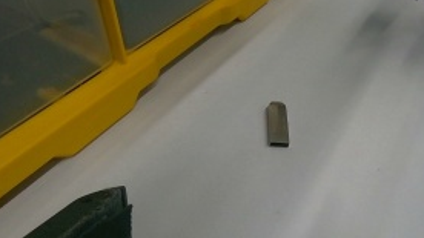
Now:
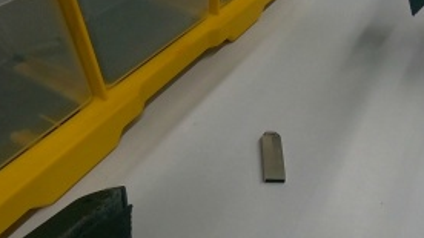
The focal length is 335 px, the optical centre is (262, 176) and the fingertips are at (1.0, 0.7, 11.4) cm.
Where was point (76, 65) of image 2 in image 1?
[99, 29]
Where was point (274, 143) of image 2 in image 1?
[280, 112]
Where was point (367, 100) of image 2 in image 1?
[369, 79]
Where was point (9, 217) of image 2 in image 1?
[35, 162]
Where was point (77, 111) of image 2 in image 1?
[98, 72]
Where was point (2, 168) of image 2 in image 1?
[28, 119]
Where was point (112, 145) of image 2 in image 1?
[130, 105]
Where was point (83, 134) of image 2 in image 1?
[104, 93]
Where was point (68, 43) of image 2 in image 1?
[93, 9]
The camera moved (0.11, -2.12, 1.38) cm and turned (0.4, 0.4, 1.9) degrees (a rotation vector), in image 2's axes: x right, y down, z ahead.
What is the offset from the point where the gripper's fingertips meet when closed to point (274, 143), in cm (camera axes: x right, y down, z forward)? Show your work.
Match in image 1: (280, 112)
Lens distortion: small
Without the rotation = (280, 112) rotated by (-0.4, -0.4, -1.9) degrees = (276, 114)
Parallax in y = 114 - 143 = -29 px
Pixels from centre = 114 - 176 = -62 px
Depth = (focal length · move down - pixels from centre · move ahead) / parallax = (335 · (-2.12) - (-62) · 1.38) / (-29) = (-710.2 - (-85.56)) / (-29) = -624.64 / (-29) = 21.5 cm
Right of the camera = (x - centre x) · depth / focal length = (274 - 262) · 21.5 / 335 = 0.8 cm
Down from the camera = (y - centre y) · depth / focal length = (143 - 176) · 21.5 / 335 = -2.1 cm
From the fingertips = (right, down, depth) - fingertips = (0.8, -2.1, 21.5) - (1.0, 0.7, 11.4) = (-0.2, -2.8, 10.1) cm
Would closing now pinch that exact spot? no
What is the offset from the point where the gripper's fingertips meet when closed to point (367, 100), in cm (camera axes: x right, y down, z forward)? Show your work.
Match in image 1: (369, 79)
Lens distortion: small
Without the rotation = (369, 79) rotated by (-0.4, -0.4, -1.9) degrees = (363, 78)
Parallax in y = 78 - 100 = -22 px
Pixels from centre = 78 - 176 = -98 px
Depth = (focal length · move down - pixels from centre · move ahead) / parallax = (335 · (-2.12) - (-98) · 1.38) / (-22) = (-710.2 - (-135.24)) / (-22) = -574.96 / (-22) = 26.1 cm
Right of the camera = (x - centre x) · depth / focal length = (367 - 262) · 26.1 / 335 = 8.2 cm
Down from the camera = (y - centre y) · depth / focal length = (100 - 176) · 26.1 / 335 = -5.9 cm
From the fingertips = (right, down, depth) - fingertips = (8.2, -5.9, 26.1) - (1.0, 0.7, 11.4) = (7.2, -6.6, 14.7) cm
Would closing now pinch that exact spot? no
